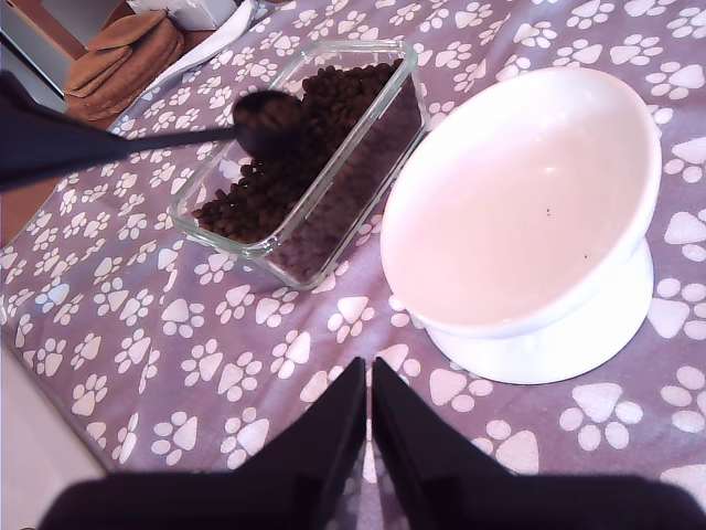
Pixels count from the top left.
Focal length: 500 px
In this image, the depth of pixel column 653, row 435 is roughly 208 mm.
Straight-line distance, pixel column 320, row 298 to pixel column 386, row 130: 119 mm.
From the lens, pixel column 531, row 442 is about 226 mm away.
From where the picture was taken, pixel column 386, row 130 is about 331 mm away.
